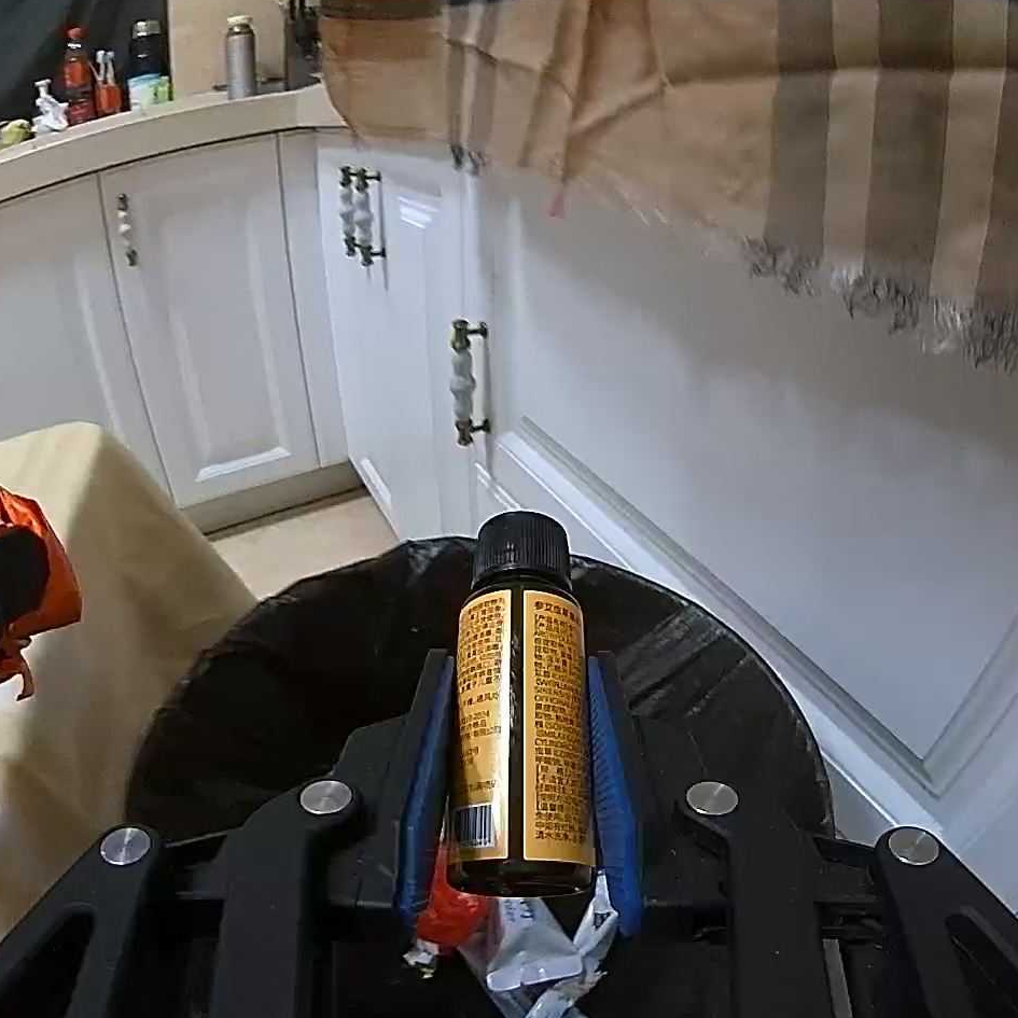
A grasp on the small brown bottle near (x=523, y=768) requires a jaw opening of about 2 cm.
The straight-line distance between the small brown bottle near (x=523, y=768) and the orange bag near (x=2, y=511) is 14 cm.
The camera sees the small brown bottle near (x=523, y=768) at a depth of 10 cm.
